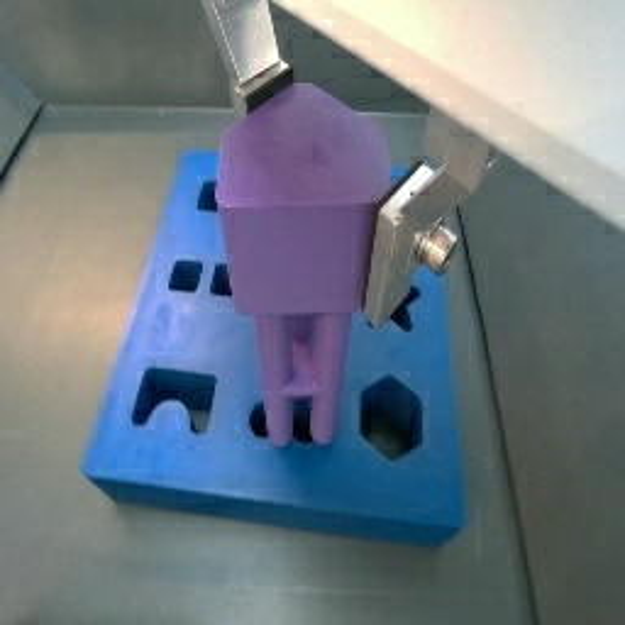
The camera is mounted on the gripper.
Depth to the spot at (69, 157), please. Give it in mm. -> About 428 millimetres.
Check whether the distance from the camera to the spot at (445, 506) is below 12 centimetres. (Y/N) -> N.
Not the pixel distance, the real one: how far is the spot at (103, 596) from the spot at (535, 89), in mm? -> About 296 millimetres.
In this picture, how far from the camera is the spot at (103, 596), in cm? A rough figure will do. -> About 24 centimetres.
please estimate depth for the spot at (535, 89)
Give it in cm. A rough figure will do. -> About 6 centimetres.
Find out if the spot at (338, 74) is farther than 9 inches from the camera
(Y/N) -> Y.
